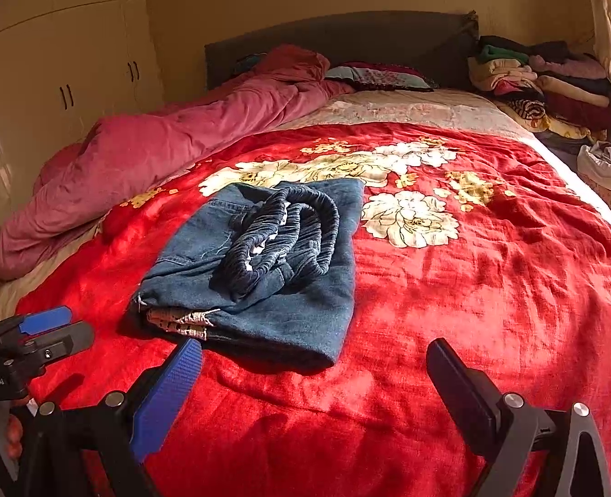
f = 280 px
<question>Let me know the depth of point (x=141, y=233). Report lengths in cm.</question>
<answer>38.6 centimetres.</answer>
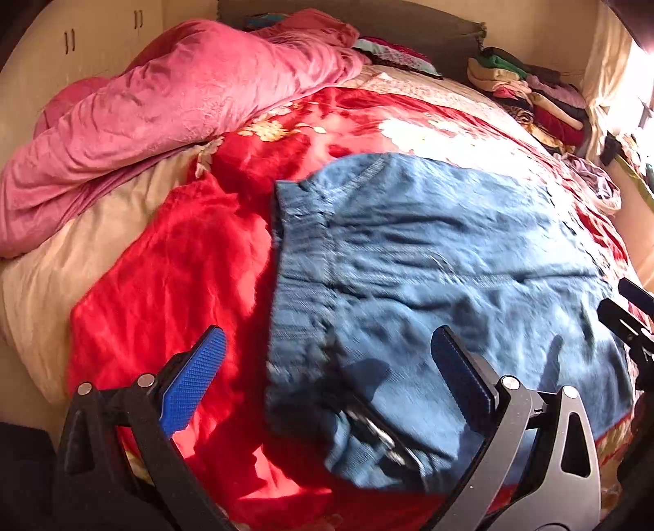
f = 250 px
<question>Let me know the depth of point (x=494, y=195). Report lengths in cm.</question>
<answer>26.6 centimetres.</answer>
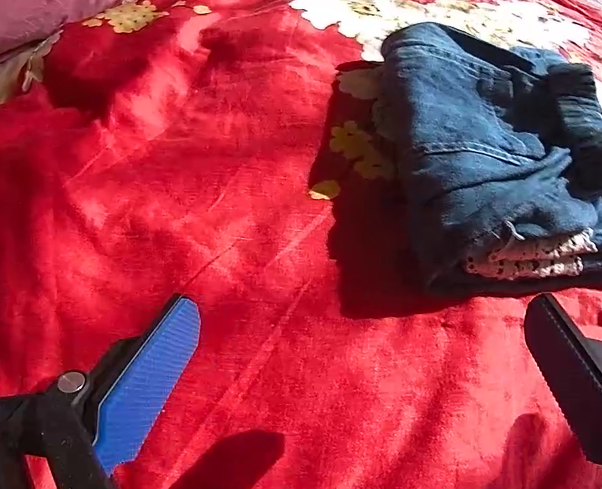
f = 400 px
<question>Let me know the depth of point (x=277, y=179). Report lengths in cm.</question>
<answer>21.4 centimetres.</answer>
